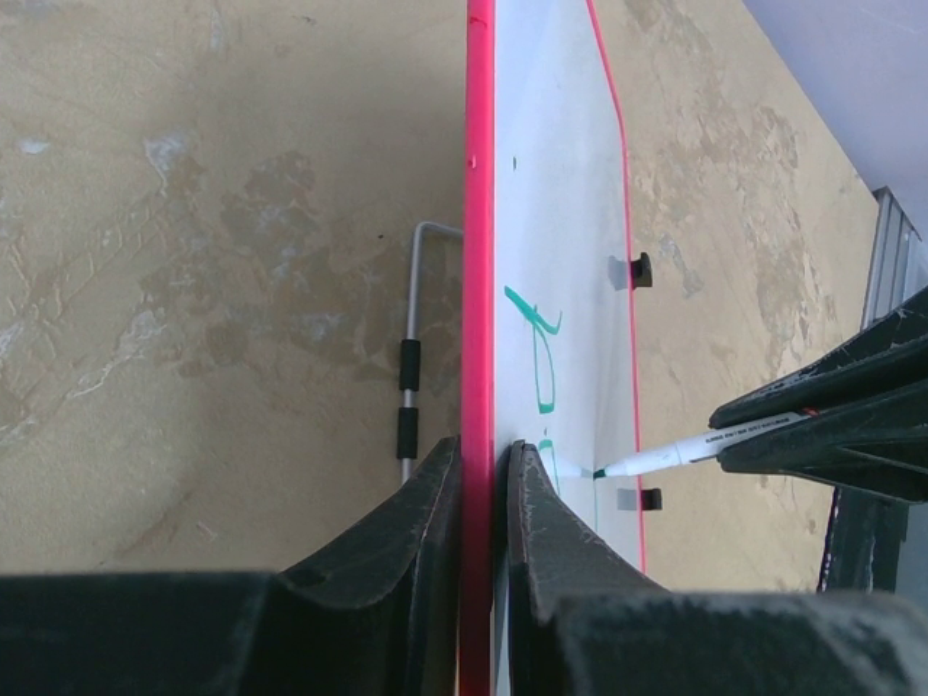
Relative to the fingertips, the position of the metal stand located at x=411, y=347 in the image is higher.
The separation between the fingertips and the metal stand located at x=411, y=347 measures 187mm.
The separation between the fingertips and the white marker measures 109mm.
